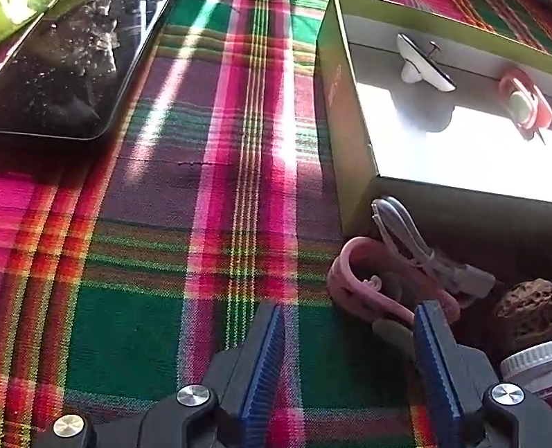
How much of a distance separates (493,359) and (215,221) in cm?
12.0

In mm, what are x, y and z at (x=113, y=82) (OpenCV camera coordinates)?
(-76, -63, 178)

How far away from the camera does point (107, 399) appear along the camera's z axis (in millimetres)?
117

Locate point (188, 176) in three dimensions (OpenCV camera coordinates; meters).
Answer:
(-0.036, -0.019, 0.169)

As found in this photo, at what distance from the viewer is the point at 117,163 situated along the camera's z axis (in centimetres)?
16.7

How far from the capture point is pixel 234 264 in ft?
0.498

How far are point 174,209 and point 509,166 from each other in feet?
0.584

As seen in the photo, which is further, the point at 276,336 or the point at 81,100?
the point at 81,100

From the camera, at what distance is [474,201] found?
14.8cm

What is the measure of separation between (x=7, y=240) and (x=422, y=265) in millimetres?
152

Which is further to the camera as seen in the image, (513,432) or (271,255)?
(271,255)

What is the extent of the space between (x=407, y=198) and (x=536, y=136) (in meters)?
0.156

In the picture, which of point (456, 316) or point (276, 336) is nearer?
point (276, 336)

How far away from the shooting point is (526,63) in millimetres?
249

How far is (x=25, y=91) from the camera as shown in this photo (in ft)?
0.546

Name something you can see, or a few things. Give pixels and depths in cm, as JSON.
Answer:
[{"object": "pink plastic clip", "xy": [369, 287], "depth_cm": 13.5}]

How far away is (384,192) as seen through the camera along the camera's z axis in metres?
0.144

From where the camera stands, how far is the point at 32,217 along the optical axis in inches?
5.75
